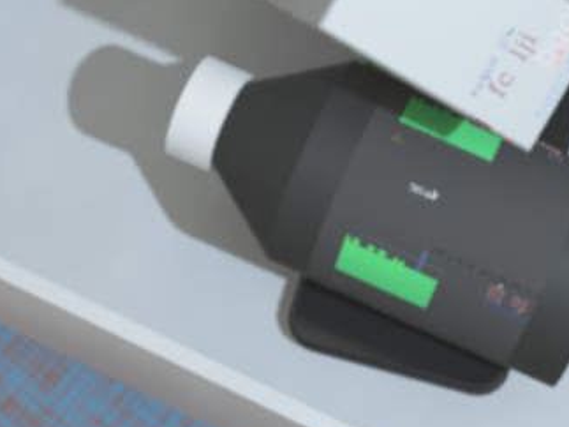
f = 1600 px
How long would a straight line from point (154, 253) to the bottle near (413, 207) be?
11.1 centimetres
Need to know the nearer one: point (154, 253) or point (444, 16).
point (444, 16)
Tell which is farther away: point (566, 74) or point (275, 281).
point (275, 281)
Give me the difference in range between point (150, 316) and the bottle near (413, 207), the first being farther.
7.5 centimetres
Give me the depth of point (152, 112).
51.3 centimetres
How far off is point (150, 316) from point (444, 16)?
16.2 centimetres
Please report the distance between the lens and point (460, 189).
41.7 centimetres
